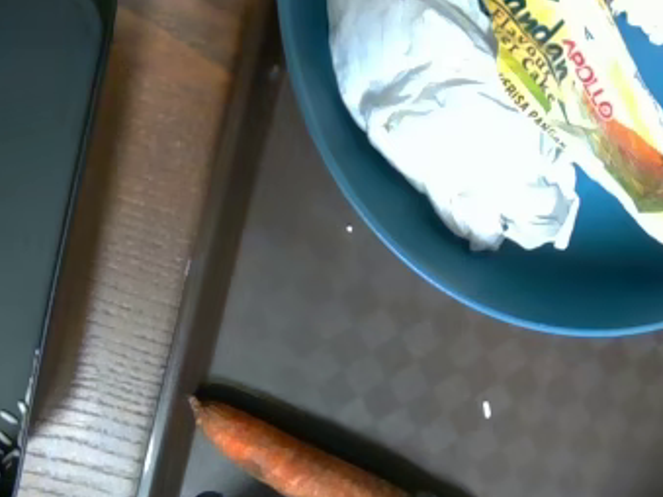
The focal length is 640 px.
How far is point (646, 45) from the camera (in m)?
0.227
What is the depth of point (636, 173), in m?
0.214
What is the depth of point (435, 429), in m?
0.244
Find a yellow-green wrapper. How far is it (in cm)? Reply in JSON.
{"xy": [568, 67], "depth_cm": 21.1}
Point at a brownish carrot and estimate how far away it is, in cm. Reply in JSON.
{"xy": [325, 484], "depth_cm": 22.0}
